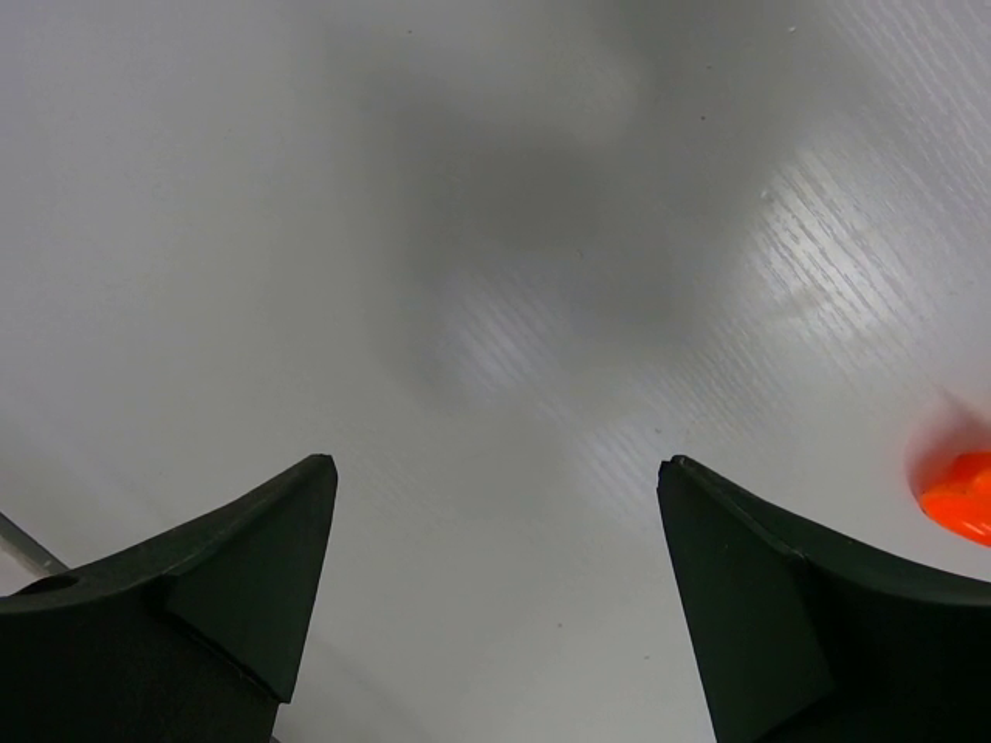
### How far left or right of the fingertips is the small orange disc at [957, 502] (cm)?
right 15

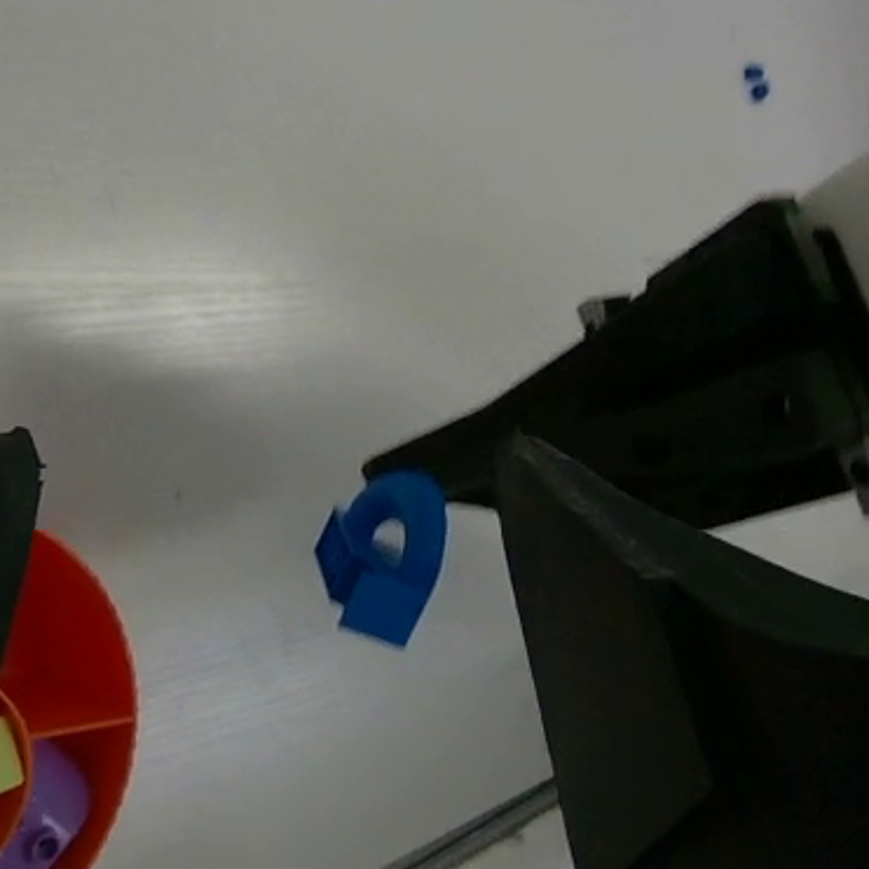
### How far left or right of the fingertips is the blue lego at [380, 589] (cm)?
right 3

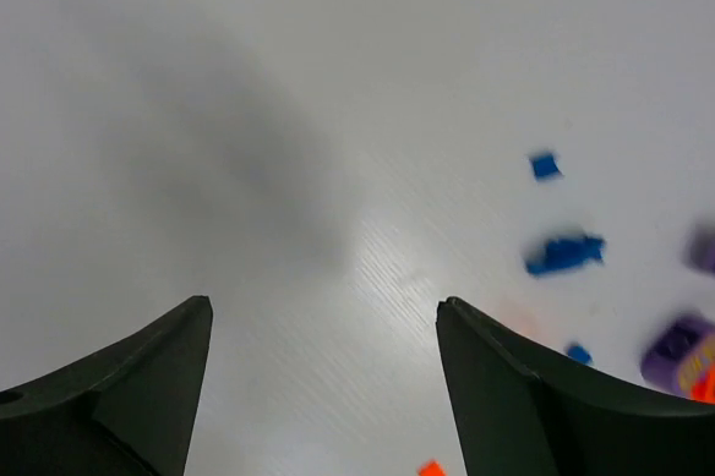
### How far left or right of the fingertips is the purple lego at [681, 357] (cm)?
right 24

